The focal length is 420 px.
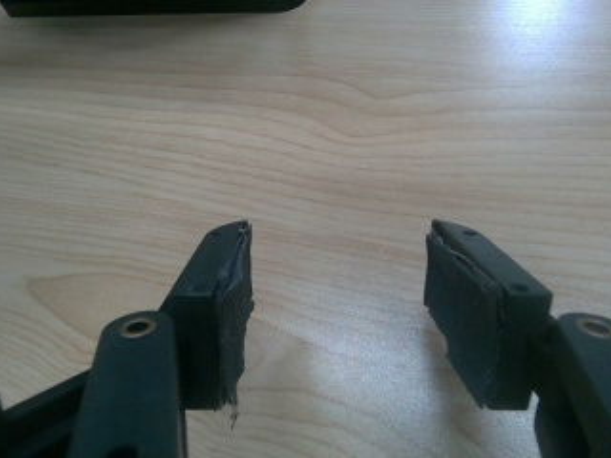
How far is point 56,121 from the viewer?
0.224 metres

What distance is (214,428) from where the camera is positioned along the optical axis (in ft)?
0.375

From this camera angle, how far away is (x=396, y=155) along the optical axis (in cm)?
16.0

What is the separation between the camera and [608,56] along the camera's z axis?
16.8cm

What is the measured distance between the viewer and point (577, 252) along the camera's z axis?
0.123 meters

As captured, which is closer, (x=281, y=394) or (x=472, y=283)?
(x=472, y=283)

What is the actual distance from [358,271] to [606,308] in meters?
0.069

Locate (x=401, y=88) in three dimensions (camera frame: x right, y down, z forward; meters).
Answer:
(0.042, -0.061, 0.182)

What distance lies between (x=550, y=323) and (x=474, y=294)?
0.044 feet

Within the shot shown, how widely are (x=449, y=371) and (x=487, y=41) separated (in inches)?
6.02

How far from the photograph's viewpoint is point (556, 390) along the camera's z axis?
6.6cm

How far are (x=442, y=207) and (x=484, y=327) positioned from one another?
2.85 inches

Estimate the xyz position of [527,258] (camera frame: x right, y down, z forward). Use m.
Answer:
(0.067, 0.009, 0.125)

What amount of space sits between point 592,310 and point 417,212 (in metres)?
0.057

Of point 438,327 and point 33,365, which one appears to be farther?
point 33,365

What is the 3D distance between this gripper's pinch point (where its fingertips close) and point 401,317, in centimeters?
2.8

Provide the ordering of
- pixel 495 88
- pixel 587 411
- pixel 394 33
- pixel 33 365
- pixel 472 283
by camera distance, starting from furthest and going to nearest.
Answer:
pixel 394 33 > pixel 495 88 > pixel 33 365 > pixel 472 283 > pixel 587 411

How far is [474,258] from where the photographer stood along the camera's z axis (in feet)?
0.268

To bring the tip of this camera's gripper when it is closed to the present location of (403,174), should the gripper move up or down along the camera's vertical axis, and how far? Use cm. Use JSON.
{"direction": "up", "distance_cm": 2.9}

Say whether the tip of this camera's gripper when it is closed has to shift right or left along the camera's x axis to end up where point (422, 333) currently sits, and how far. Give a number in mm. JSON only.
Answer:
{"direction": "right", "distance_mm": 25}

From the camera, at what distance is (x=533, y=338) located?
71 millimetres

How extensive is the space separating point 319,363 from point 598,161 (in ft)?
0.378

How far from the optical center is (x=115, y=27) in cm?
27.9

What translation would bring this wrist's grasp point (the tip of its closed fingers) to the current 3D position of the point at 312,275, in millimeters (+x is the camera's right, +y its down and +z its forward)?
(-6, 7, 24)

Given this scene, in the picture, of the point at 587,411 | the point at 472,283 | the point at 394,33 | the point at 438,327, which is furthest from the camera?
the point at 394,33

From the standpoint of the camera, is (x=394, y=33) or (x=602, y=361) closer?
(x=602, y=361)

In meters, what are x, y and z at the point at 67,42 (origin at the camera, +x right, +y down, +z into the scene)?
(-0.162, -0.127, 0.280)
